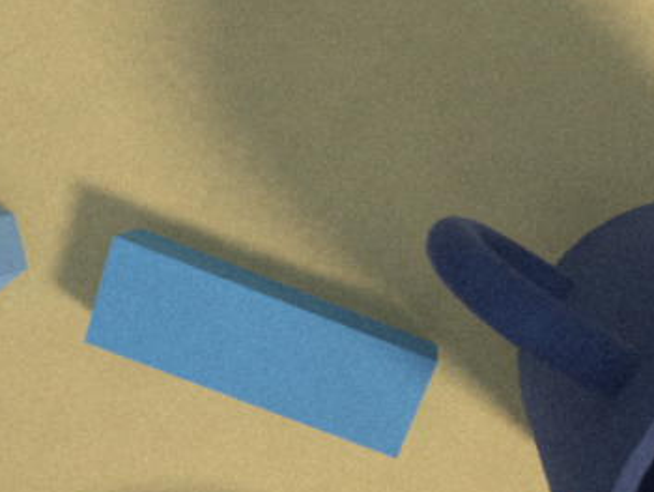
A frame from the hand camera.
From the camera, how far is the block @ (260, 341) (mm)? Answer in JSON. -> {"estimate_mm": 182}
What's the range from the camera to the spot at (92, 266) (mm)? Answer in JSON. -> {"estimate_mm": 203}
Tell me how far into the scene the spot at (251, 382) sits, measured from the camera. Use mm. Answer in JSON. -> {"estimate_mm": 184}
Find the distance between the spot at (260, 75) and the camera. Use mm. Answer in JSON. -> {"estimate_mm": 187}
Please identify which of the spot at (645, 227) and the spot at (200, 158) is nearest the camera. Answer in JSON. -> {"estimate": "spot at (645, 227)"}
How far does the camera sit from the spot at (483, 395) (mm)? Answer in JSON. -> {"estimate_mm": 191}
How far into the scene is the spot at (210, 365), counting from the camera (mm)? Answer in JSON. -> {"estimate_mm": 185}
